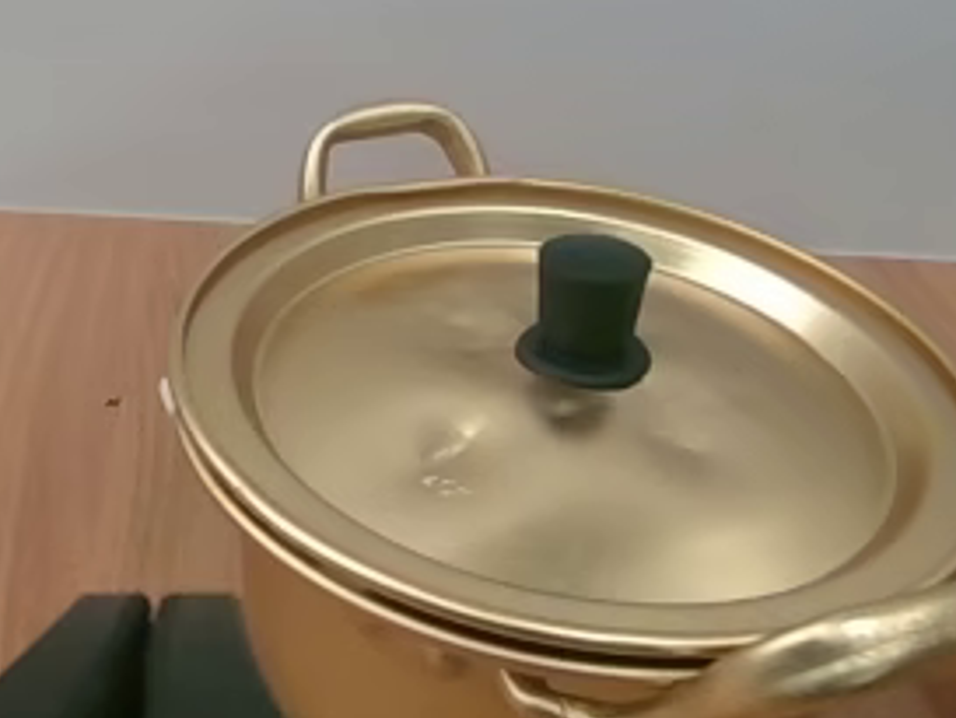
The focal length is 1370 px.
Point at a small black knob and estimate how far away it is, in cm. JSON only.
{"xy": [579, 344], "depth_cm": 27.5}
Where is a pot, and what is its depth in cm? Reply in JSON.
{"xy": [597, 485], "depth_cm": 25.2}
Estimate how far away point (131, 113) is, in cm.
47.3
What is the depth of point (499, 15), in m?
0.454
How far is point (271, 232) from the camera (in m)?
0.329
